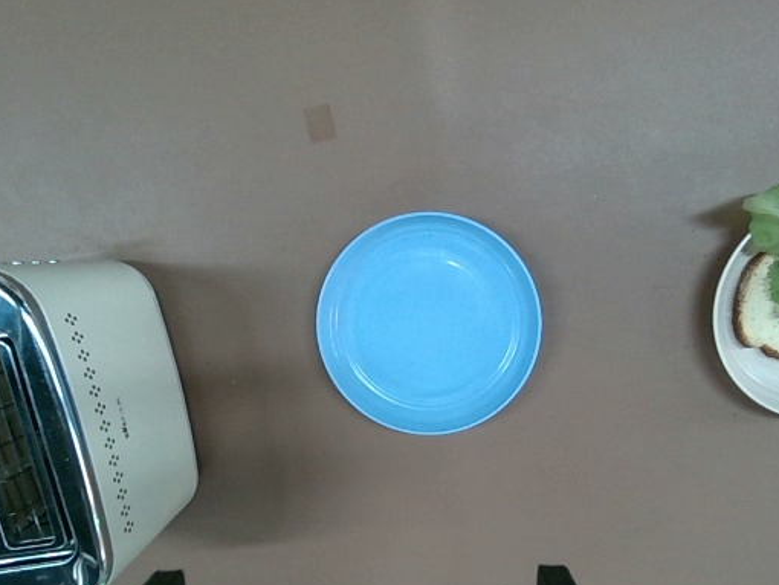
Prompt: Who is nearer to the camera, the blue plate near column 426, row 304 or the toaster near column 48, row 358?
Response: The toaster.

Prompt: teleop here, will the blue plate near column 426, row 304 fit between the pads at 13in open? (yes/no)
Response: Yes.

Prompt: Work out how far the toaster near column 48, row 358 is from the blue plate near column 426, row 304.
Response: Around 11.8in.

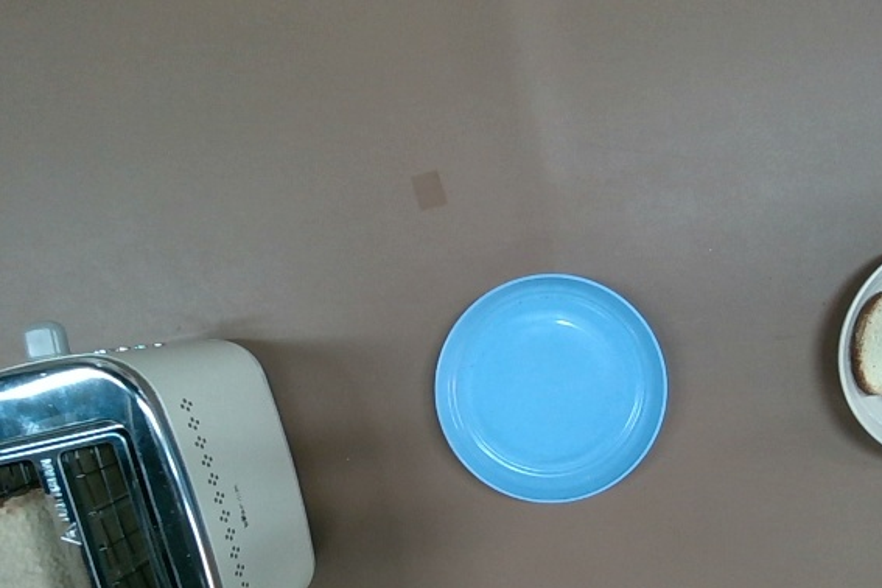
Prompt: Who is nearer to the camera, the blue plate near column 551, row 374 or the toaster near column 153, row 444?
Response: The toaster.

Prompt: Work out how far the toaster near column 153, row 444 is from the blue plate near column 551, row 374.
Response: Around 12.1in.

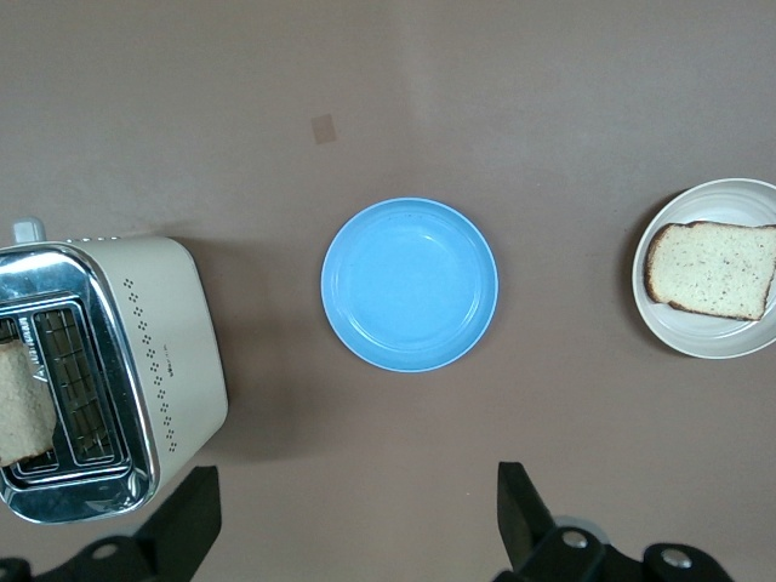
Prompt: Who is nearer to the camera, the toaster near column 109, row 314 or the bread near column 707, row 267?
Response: The toaster.

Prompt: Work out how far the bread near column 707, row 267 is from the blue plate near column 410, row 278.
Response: Around 12.9in.

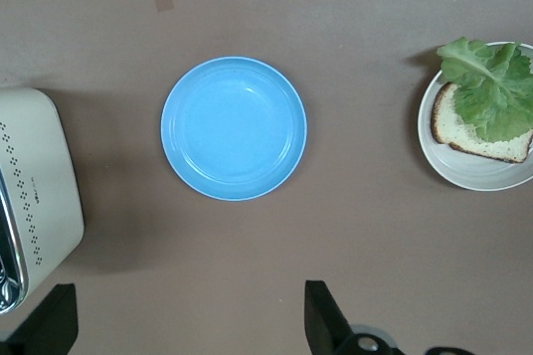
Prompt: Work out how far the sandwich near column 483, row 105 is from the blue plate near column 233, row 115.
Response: Around 12.7in.

